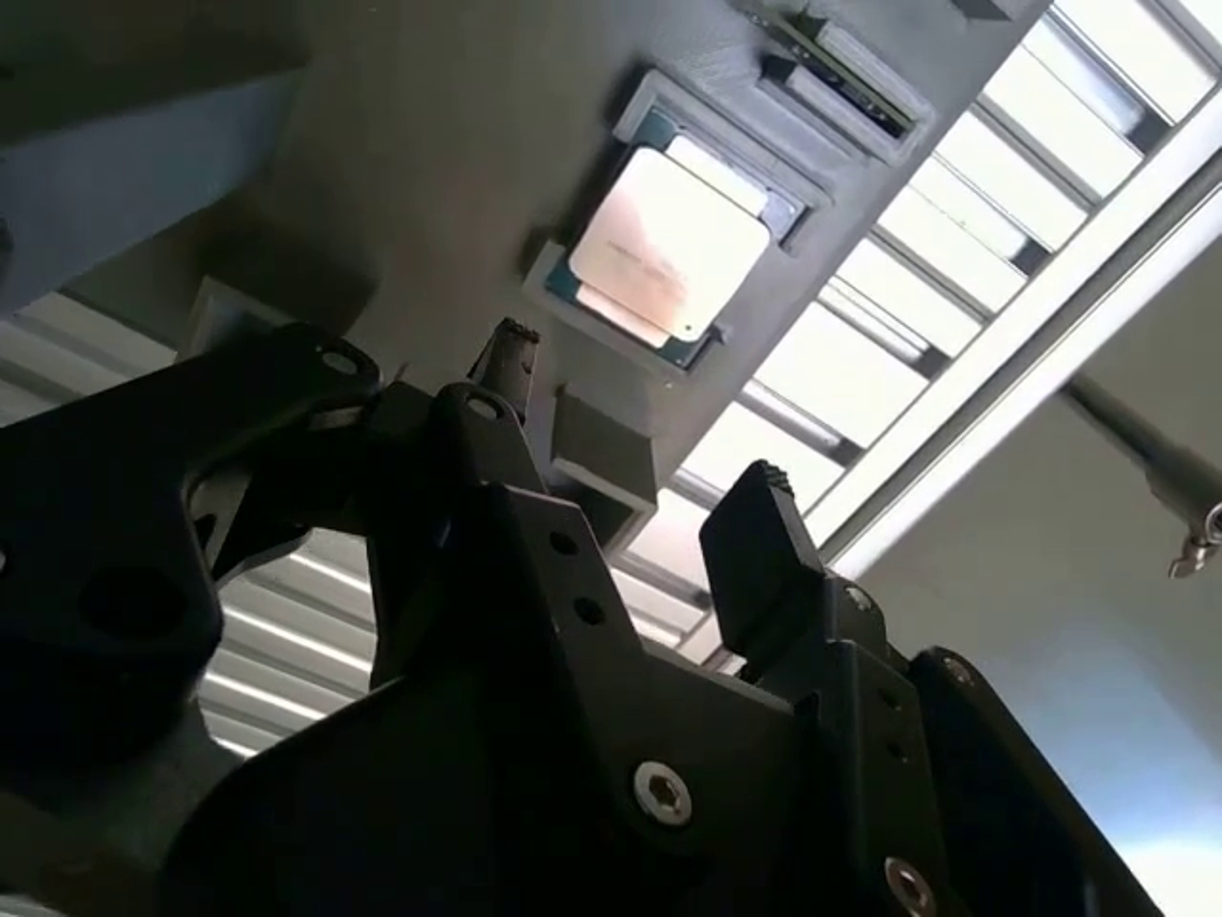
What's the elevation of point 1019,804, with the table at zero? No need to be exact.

0.16 metres

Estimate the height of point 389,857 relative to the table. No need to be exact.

0.18 metres

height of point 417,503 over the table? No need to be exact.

0.13 metres

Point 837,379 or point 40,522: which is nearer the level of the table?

point 837,379

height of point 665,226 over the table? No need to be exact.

0.02 metres

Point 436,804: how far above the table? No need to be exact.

0.17 metres

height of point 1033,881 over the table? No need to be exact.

0.17 metres

